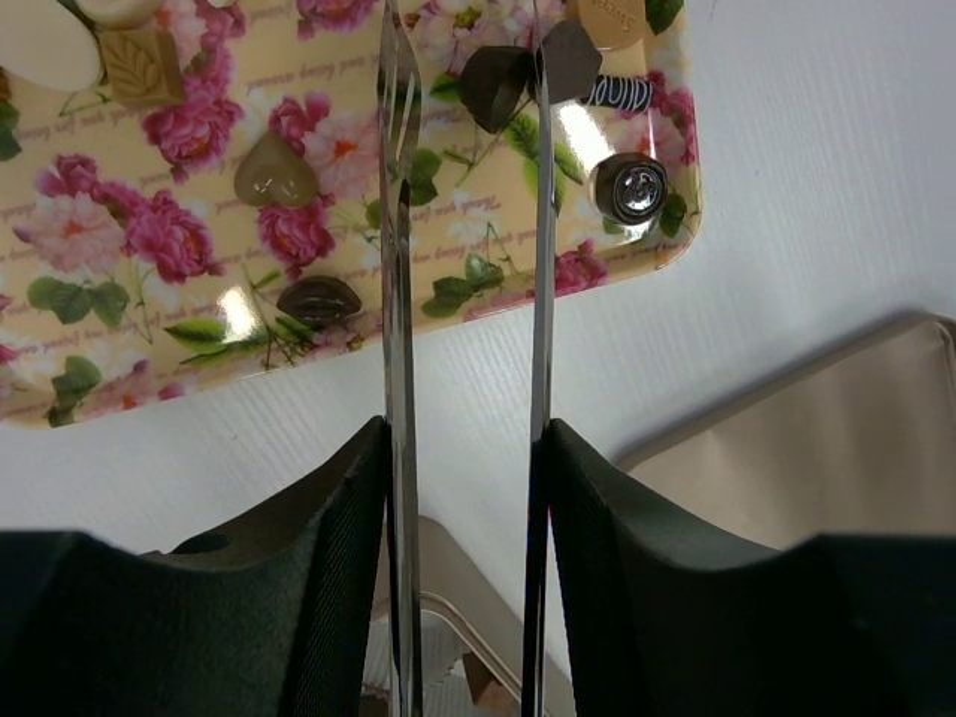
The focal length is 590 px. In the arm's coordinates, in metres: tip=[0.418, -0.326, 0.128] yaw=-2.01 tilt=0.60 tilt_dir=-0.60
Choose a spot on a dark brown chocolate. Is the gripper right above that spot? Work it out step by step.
Dark brown chocolate: pixel (317, 302)
Spot straight below the gripper: (440, 333)
Gap right in the image ≈ -0.049 m
Gap up in the image ≈ 0.017 m
Image right, in the arm's axes = (cos(yaw), sin(yaw)) = (cos(-2.01), sin(-2.01)) = (-0.425, -0.905)
Image up, in the arm's axes = (-sin(yaw), cos(yaw)) = (0.905, -0.425)
Move = gap right · image right + gap up · image up = -0.049 · (-0.425, -0.905) + 0.017 · (0.905, -0.425) = (0.036, 0.037) m
Target = tip + move = (0.418, -0.326) + (0.036, 0.037) = (0.454, -0.289) m
Length of the move = √(0.036² + 0.037²) = 0.052 m
Lined up (within 0.02 m)? 0.052 ≥ 0.02, so no
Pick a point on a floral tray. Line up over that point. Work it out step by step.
Floral tray: pixel (144, 280)
Spot straight below the gripper: (440, 333)
Gap right in the image ≈ -0.116 m
Gap up in the image ≈ 0.025 m
Image right, in the arm's axes = (cos(yaw), sin(yaw)) = (cos(-2.01), sin(-2.01)) = (-0.425, -0.905)
Image up, in the arm's axes = (-sin(yaw), cos(yaw)) = (0.905, -0.425)
Move = gap right · image right + gap up · image up = -0.116 · (-0.425, -0.905) + 0.025 · (0.905, -0.425) = (0.072, 0.094) m
Target = tip + move = (0.418, -0.326) + (0.072, 0.094) = (0.490, -0.232) m
Length of the move = √(0.072² + 0.094²) = 0.118 m
Lined up before the move (within 0.02 m)? 0.118 ≥ 0.02, so no
